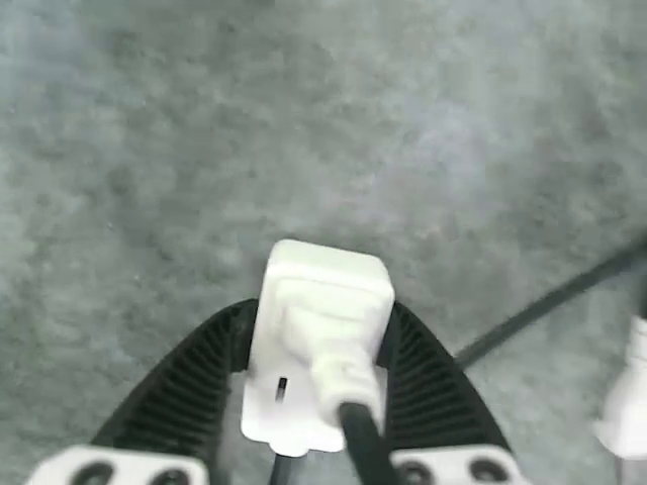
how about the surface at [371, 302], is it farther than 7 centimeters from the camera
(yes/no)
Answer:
yes
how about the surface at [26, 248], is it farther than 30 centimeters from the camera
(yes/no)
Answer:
no
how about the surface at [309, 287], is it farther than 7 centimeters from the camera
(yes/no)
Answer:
yes
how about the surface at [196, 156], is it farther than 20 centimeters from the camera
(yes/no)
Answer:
no
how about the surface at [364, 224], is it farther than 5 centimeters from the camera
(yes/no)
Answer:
yes
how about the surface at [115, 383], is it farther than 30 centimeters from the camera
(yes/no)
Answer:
no
